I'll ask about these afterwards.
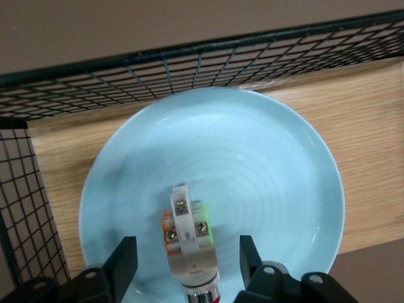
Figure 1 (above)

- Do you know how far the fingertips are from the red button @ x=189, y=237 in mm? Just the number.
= 15
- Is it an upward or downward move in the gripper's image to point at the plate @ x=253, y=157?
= up
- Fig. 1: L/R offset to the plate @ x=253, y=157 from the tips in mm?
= right: 47
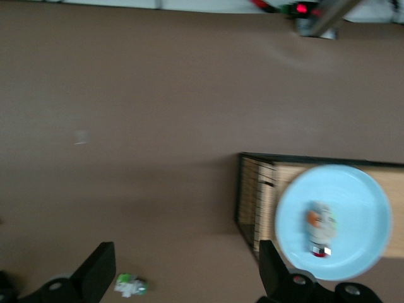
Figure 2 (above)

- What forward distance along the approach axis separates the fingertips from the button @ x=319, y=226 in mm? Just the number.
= 215
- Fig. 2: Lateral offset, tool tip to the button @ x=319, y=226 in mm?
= right: 193
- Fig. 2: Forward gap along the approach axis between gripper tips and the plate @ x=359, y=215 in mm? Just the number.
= 231
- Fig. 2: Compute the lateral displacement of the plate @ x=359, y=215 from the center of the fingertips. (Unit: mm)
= right: 265
